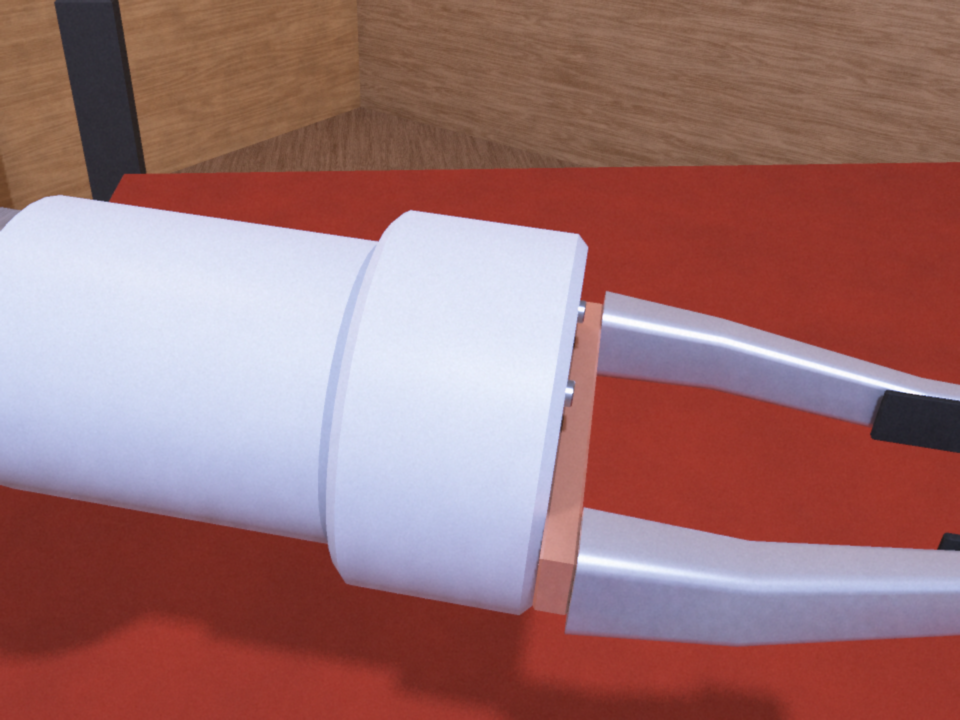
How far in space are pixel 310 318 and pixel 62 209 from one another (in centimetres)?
6.0

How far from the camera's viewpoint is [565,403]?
0.17 meters

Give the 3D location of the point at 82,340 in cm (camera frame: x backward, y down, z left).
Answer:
(-17.6, -0.4, 7.2)

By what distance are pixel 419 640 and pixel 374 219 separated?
1.421 ft

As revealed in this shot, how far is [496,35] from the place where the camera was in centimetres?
275.9

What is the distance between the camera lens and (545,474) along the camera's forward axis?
0.16 m

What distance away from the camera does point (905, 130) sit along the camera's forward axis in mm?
2221

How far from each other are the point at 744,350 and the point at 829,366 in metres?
0.02

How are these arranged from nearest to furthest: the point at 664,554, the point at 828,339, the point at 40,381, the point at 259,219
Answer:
1. the point at 664,554
2. the point at 40,381
3. the point at 828,339
4. the point at 259,219

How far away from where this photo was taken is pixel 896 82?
219.0cm

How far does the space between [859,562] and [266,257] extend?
11.8 centimetres

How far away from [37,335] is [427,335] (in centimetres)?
7.3

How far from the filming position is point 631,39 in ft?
8.28

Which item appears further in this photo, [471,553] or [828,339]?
[828,339]

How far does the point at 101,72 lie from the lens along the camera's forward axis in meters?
1.37

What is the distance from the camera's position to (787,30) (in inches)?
89.85

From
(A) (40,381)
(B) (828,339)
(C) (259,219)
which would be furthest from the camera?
(C) (259,219)

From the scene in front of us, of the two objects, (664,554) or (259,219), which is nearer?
(664,554)

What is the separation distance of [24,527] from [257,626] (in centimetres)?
13.3

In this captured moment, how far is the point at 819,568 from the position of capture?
15.6 cm

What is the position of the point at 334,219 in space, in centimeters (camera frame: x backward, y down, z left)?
(-76.4, -11.1, 11.5)

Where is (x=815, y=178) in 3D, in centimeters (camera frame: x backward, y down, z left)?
(-86.9, -16.3, -30.1)
